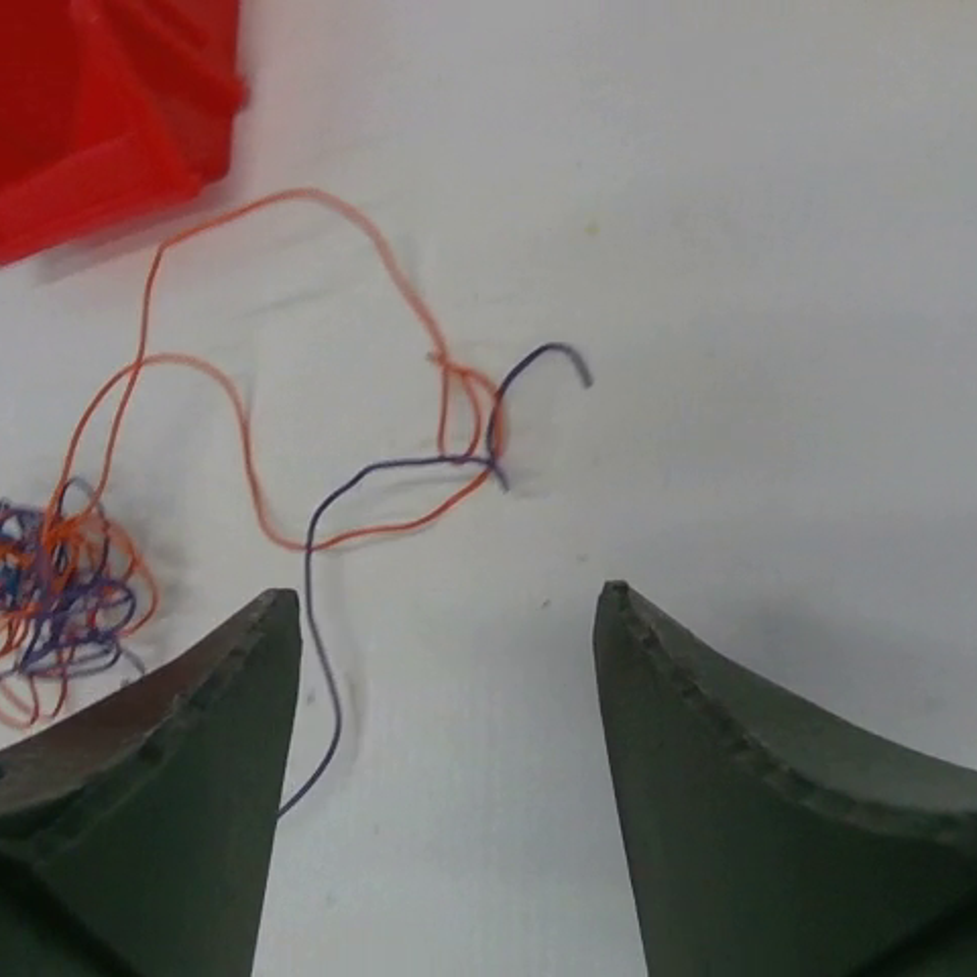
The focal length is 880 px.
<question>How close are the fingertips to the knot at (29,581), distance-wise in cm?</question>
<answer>24.7 centimetres</answer>
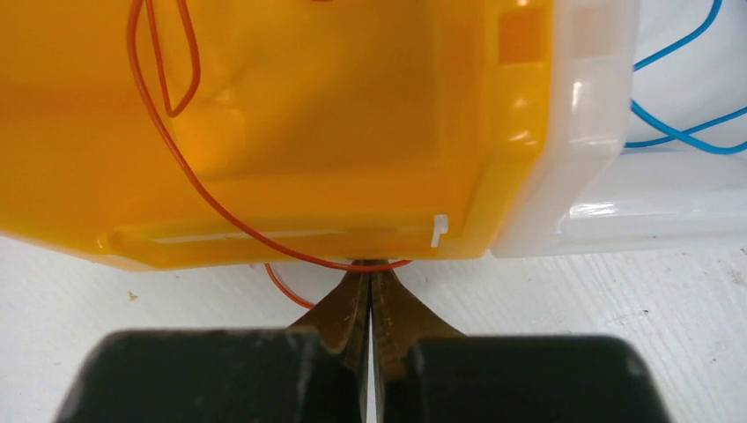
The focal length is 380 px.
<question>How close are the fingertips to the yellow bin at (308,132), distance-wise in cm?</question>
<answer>5.4 centimetres</answer>
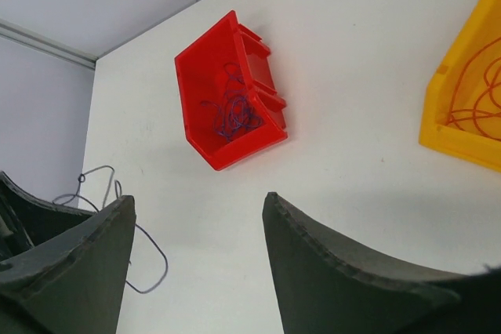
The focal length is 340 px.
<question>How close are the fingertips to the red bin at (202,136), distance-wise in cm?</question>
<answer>33.1 centimetres</answer>
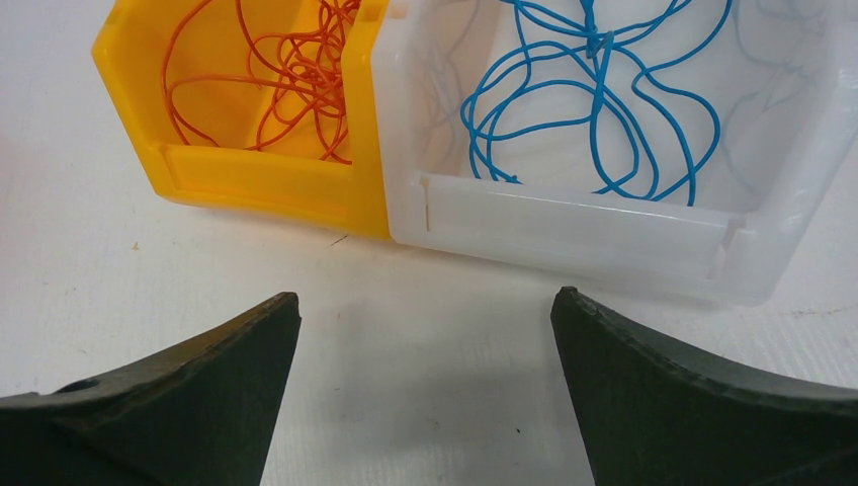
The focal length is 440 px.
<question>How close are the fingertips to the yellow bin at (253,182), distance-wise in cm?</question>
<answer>8.6 centimetres</answer>
